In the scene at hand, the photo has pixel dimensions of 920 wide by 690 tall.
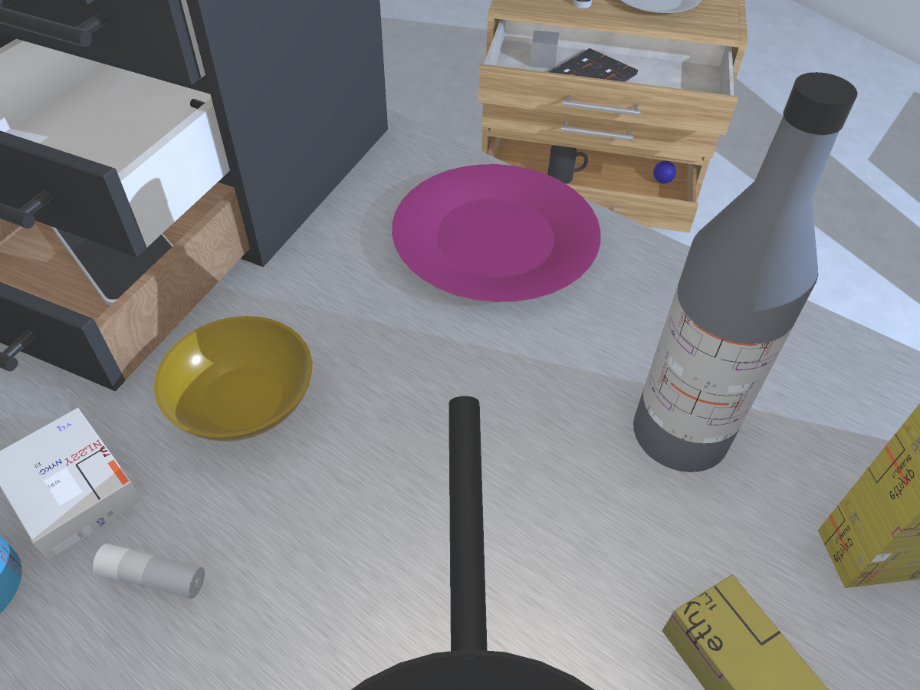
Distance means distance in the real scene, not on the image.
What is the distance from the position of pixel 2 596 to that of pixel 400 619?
10.15 inches

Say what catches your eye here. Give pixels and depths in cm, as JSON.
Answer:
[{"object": "bottle", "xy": [741, 290], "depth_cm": 43.9}, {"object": "plate", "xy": [496, 233], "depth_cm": 75.0}]

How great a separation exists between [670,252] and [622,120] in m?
1.044

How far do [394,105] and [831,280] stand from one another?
1.457 metres

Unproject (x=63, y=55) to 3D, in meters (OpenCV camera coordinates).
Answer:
(-0.371, -0.271, 0.708)

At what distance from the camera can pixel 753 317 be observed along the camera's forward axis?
17.66 inches

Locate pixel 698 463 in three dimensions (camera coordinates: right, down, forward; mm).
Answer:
(180, 89, 571)

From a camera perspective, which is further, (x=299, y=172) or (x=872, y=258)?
(x=872, y=258)

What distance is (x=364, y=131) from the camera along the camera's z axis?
32.26 inches

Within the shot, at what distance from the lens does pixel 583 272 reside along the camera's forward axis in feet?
2.294

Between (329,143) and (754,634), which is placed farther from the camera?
(329,143)

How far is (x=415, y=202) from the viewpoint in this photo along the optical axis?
0.765 metres

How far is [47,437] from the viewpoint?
0.558 meters

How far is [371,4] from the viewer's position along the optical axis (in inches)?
29.38

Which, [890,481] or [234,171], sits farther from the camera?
[234,171]

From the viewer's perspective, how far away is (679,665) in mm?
486

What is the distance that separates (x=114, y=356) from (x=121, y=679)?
0.789ft

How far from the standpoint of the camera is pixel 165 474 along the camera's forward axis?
0.570 meters
